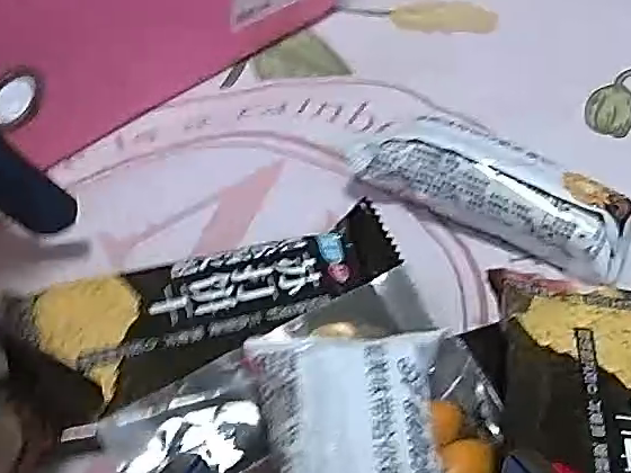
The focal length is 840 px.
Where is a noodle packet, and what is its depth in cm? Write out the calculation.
Pixel: (491, 186)
Edges: (376, 136), (627, 245)
Apparent size = √((627 − 376)² + (245 − 136)²) = 274 px
True size ≈ 9.4 cm
Depth = focal length × true size / apparent size = 840 × 9.4 / 274 = 28.8 cm
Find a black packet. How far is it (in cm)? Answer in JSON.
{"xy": [135, 333], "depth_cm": 23.7}
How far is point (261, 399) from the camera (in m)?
0.206
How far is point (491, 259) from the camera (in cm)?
28.3
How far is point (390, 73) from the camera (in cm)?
34.9
